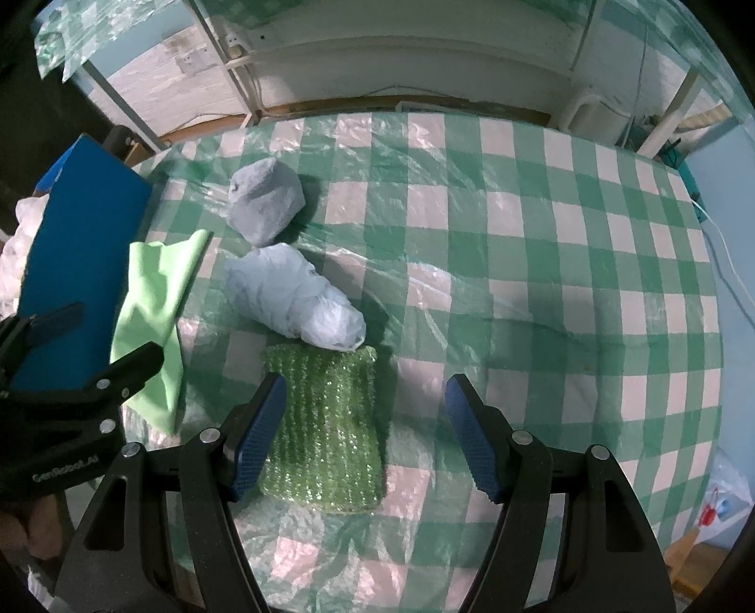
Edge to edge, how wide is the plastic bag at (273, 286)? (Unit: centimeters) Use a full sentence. The width across the plastic bag at (273, 286) works out to 4.1 cm.
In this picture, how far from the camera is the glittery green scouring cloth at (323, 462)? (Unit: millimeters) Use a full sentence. Measured from the camera, the glittery green scouring cloth at (323, 462) is 150 mm away.
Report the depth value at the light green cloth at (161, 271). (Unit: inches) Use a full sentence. From the lens, the light green cloth at (161, 271) is about 7.7 in away.
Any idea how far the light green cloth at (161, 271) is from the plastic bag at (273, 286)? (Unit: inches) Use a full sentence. From the light green cloth at (161, 271) to the plastic bag at (273, 286) it is 5.0 in.
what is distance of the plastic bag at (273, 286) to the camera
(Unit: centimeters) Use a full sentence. From the viewpoint of this photo, the plastic bag at (273, 286) is 15.3 cm away.
